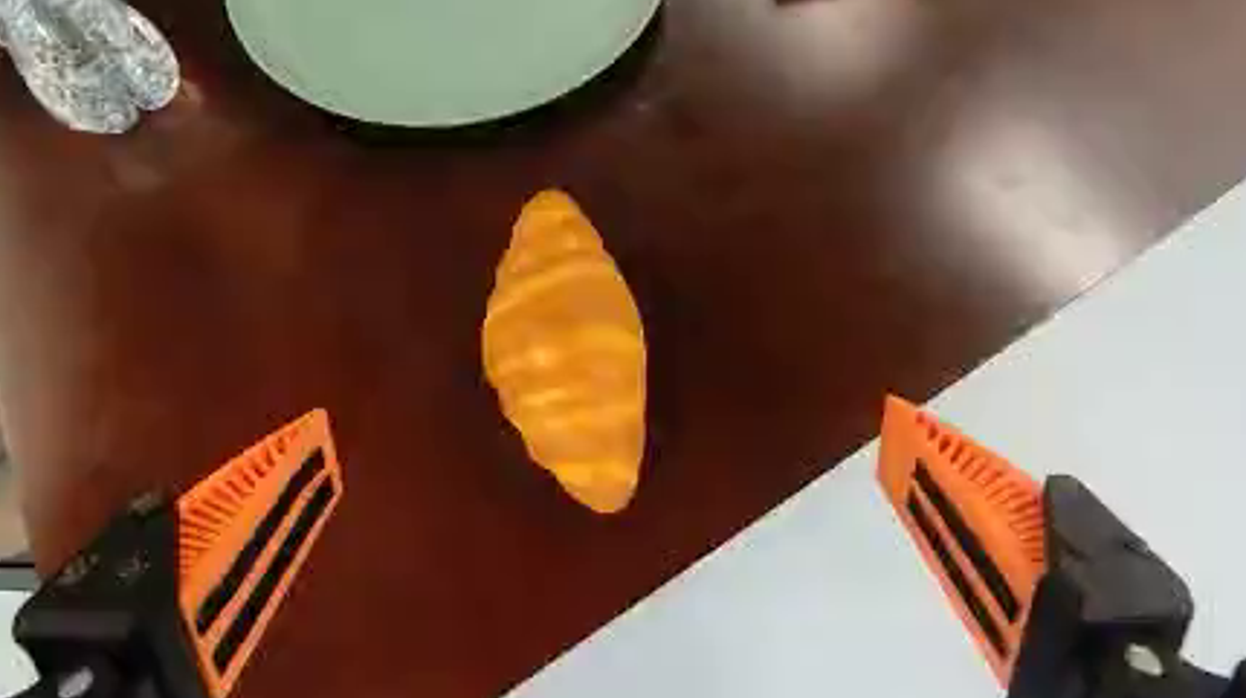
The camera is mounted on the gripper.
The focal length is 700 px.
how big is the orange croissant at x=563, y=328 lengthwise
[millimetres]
127 millimetres

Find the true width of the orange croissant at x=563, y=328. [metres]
0.064 metres

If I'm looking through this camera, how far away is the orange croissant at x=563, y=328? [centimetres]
27.6 centimetres

